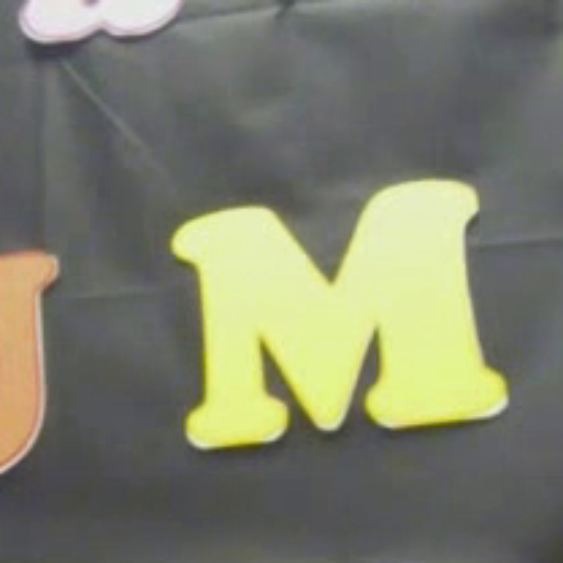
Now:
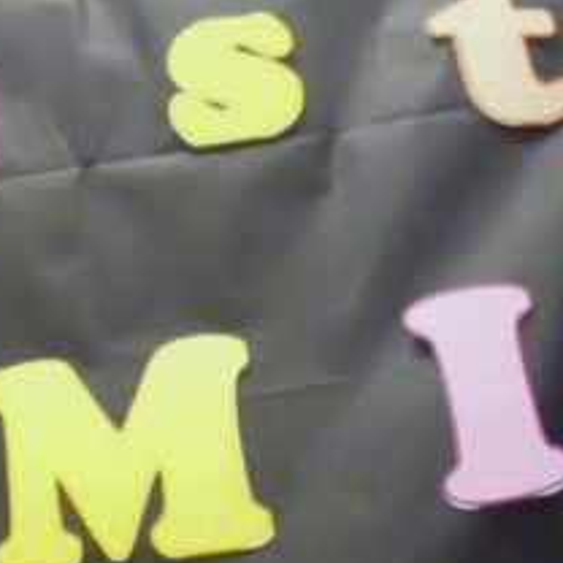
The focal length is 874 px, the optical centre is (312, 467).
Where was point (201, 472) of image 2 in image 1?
[425, 332]
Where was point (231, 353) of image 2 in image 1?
[458, 201]
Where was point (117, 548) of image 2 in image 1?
[327, 415]
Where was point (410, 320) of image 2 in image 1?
out of view
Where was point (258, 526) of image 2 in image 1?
[489, 394]
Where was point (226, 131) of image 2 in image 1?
out of view
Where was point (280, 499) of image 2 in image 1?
[515, 363]
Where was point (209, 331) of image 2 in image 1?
[433, 177]
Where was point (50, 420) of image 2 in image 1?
[251, 274]
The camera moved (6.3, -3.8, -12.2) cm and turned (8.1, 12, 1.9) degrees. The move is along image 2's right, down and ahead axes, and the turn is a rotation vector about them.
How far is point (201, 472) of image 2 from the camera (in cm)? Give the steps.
Match in image 1: (425, 332)
Lens distortion: too large to triangulate
Estimated depth ≈ 108.8 cm
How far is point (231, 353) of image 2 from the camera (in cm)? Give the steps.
Match in image 1: (458, 201)
Lens distortion: too large to triangulate
Estimated depth ≈ 112.4 cm
